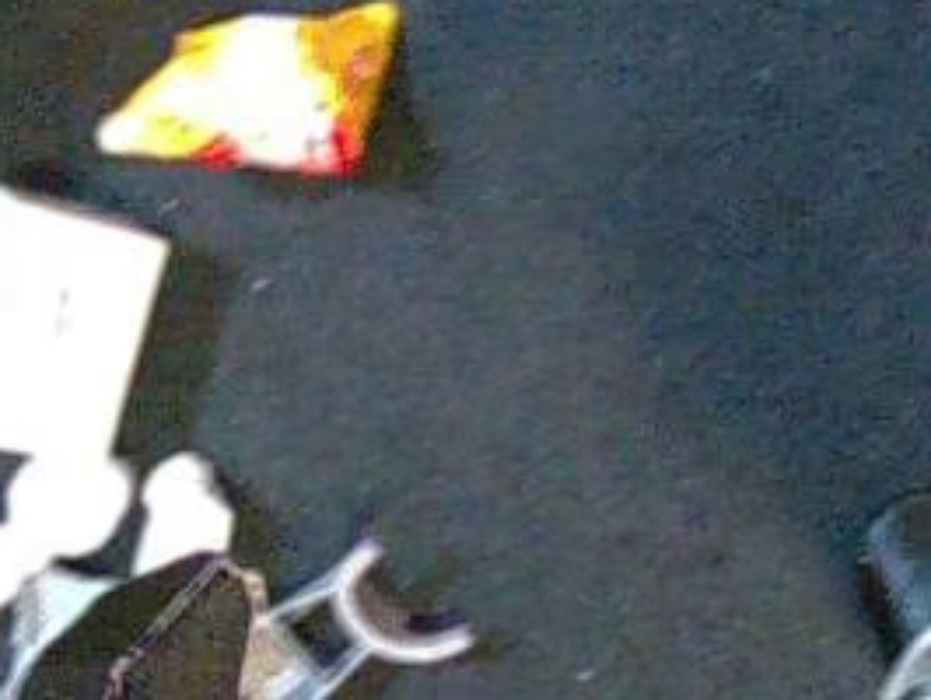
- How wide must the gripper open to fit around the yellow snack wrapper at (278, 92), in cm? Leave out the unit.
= 6.3
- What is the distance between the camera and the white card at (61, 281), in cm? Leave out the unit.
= 59.1
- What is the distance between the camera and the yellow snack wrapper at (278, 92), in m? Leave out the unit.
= 0.587
